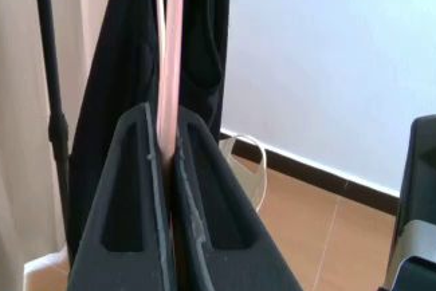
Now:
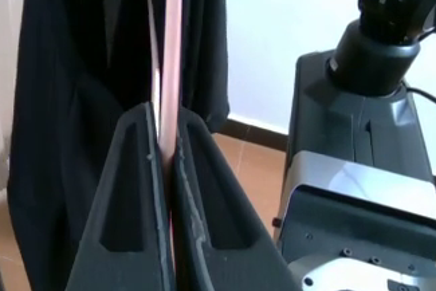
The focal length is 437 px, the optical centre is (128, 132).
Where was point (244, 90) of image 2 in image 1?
[345, 142]
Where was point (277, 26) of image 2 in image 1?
[386, 79]
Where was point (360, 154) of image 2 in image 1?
out of view
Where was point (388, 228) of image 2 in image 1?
out of view
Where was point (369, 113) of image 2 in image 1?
out of view
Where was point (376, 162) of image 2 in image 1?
out of view
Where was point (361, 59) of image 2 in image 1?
out of view
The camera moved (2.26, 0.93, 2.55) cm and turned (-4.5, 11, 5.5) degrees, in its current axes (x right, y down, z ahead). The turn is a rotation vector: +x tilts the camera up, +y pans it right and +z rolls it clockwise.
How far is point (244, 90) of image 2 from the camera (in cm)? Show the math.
Match in image 1: (345, 142)
Lens distortion: small
Without the rotation = (345, 142) rotated by (4.5, -11, -5.5) degrees = (247, 93)
Parallax in x = 247 - 244 = 3 px, too small to triangulate
Depth ≈ 154.2 cm
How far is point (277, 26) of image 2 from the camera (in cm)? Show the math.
Match in image 1: (386, 79)
Lens distortion: small
Without the rotation = (386, 79) rotated by (4.5, -11, -5.5) degrees = (279, 31)
Parallax in y = 31 - 26 = 5 px, too small to triangulate
Depth ≈ 135.7 cm
